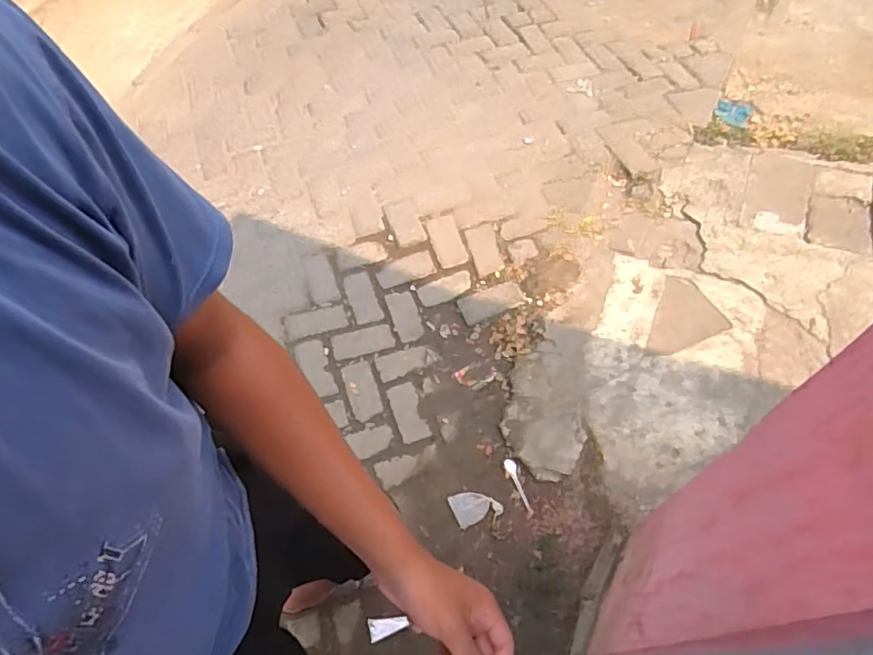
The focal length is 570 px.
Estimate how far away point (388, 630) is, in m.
1.397
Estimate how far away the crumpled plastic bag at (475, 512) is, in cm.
155.9
